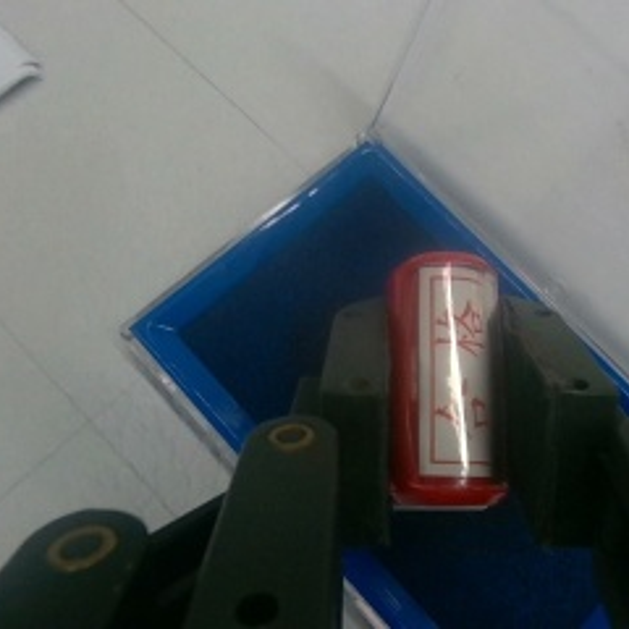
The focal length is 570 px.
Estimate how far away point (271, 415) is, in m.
0.138
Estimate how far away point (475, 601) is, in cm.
13.1
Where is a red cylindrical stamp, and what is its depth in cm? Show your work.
Location: (444, 349)
Edge pixels: (444, 252), (448, 506)
Size in the image = √((448 − 444)² + (506 − 252)²) = 254 px
Physical size ≈ 4.2 cm
Depth = focal length × physical size / size in the image = 570 × 4.2 / 254 = 9.4 cm
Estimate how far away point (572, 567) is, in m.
0.135
